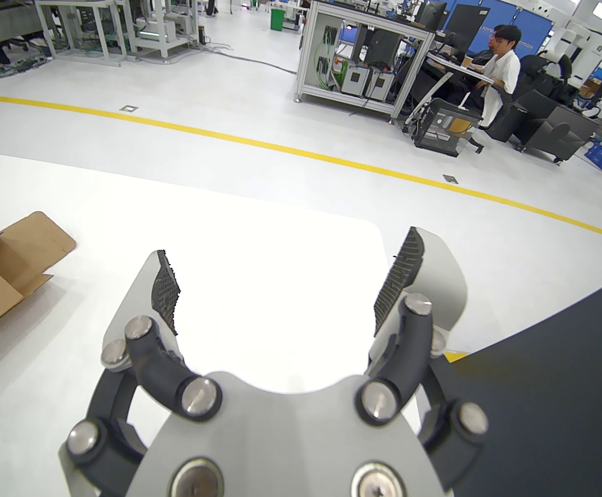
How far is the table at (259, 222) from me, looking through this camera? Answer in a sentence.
The distance between the lens and the table at (259, 222) is 436 millimeters.
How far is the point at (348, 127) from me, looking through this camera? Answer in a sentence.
The distance between the lens and the point at (348, 127) is 2298 millimeters.
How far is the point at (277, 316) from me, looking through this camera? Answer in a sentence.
The distance between the lens and the point at (277, 316) is 332 millimeters.
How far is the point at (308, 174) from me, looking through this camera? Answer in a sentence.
The distance between the lens and the point at (308, 174) is 1684 millimeters.
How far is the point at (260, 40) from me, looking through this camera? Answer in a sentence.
The distance between the lens and the point at (260, 40) is 4029 millimeters.
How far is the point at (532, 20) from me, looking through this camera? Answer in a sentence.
The distance between the lens and the point at (532, 20) is 3113 millimeters.
